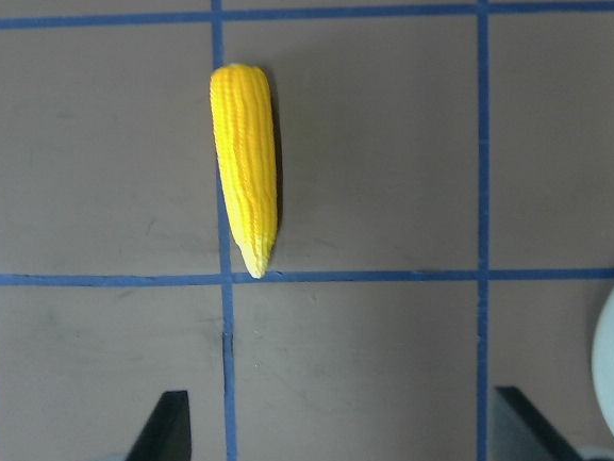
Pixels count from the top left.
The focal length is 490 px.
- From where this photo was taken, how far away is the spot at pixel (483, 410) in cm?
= 47
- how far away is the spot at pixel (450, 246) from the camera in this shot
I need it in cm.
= 46
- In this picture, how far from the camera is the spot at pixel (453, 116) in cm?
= 45
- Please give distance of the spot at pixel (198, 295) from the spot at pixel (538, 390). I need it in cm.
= 33
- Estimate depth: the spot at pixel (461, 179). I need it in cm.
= 45
